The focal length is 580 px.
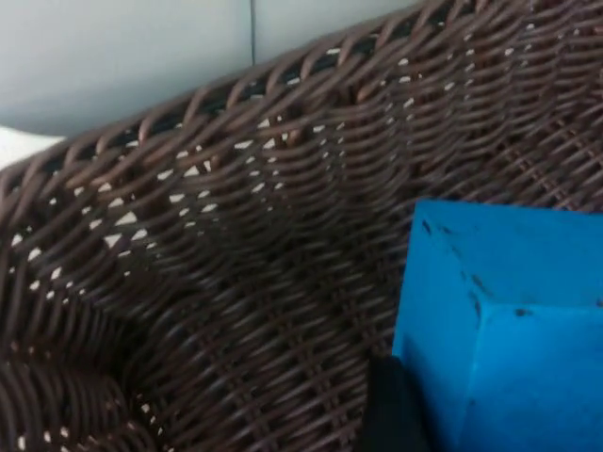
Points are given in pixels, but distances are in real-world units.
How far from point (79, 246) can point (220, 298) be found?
0.050m

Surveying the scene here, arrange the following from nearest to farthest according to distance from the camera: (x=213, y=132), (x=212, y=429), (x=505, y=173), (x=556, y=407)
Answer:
(x=556, y=407), (x=213, y=132), (x=212, y=429), (x=505, y=173)

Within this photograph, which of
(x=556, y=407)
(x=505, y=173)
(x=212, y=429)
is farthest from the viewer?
(x=505, y=173)

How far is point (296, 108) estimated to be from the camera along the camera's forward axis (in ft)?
0.518

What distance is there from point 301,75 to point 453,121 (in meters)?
0.066

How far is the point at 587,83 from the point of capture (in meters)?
0.220

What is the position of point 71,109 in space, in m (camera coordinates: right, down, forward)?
(-0.098, -0.053, 0.244)

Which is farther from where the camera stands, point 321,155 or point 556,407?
point 321,155

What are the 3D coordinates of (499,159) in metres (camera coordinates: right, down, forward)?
(0.072, -0.029, 0.216)

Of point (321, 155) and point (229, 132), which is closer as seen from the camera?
point (229, 132)

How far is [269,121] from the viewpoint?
0.521ft

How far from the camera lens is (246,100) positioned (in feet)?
0.504

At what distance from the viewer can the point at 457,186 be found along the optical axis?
0.695 ft

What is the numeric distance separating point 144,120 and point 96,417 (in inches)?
3.20

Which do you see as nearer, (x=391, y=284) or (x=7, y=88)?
(x=391, y=284)

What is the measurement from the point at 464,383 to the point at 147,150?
98 millimetres

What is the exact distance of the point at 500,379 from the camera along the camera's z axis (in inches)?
3.25

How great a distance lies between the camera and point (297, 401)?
181mm

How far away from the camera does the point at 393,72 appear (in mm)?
166

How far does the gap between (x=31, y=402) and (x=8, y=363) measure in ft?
0.035

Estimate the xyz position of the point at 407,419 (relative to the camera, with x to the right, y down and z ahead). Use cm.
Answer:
(1.6, 2.9, 9.1)

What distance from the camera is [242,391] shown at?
0.592ft
